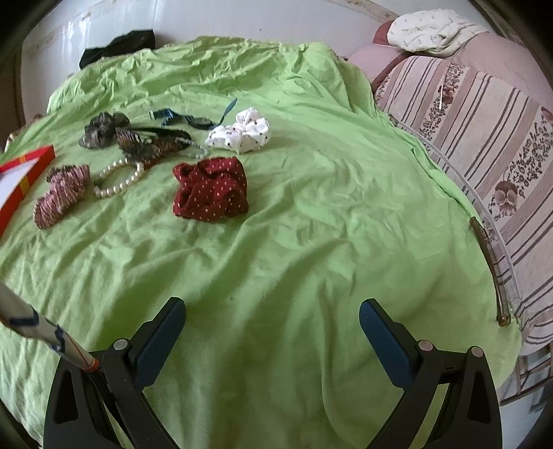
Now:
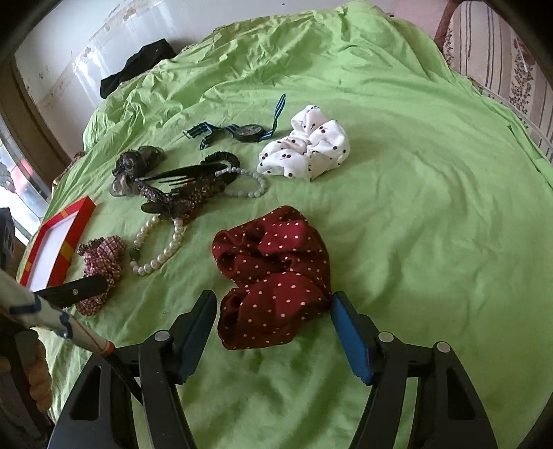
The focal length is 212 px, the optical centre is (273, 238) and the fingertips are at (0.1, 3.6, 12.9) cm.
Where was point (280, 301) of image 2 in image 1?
[216, 189]
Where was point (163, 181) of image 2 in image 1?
[139, 133]
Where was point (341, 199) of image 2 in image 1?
[258, 164]
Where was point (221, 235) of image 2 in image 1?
[181, 164]
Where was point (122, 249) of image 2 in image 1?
[88, 178]
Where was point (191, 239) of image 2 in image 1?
[149, 177]
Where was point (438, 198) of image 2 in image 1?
[325, 170]
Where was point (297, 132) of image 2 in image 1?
[237, 124]
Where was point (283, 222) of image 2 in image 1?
[222, 159]
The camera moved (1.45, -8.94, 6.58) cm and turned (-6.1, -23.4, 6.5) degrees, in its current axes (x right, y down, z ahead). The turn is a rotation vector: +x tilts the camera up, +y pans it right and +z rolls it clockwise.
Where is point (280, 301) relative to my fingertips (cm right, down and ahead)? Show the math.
Match in image 1: (216, 189)
Lens distortion: small
With the camera's turn undone = (216, 189) rotated by (6.1, 23.4, -6.5) degrees = (297, 168)
Shift in y = 168 - 301 = -133 px
Pixels from centre = 168 - 238 = -70 px
Depth = (focal length · move down - pixels from centre · move ahead) / shift = (212 · (-8.94) - (-70) · 6.58) / (-133) = (-1895.28 - (-460.6)) / (-133) = -1434.68 / (-133) = 10.8 cm
Right of the camera = (x - centre x) · depth / focal length = (280 - 273) · 10.8 / 212 = 0.4 cm
Down from the camera = (y - centre y) · depth / focal length = (301 - 238) · 10.8 / 212 = 3.2 cm
From the fingertips = (right, down, depth) - fingertips = (0.4, 3.2, 10.8) - (0.1, 3.6, 12.9) = (0.3, -0.4, -2.1) cm
If I closed now, would that point be between the fingertips? yes
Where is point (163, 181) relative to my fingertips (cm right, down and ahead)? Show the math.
Match in image 1: (139, 133)
Lens distortion: too large to triangulate
Depth by eye ≈ 18.8 cm
Right of the camera ≈ -11.0 cm
Down from the camera ≈ -5.7 cm
From the fingertips = (right, down, depth) - fingertips = (-11.0, -5.7, 18.8) - (0.1, 3.6, 12.9) = (-11.1, -9.3, 5.9) cm
If I closed now, would that point be between the fingertips? no
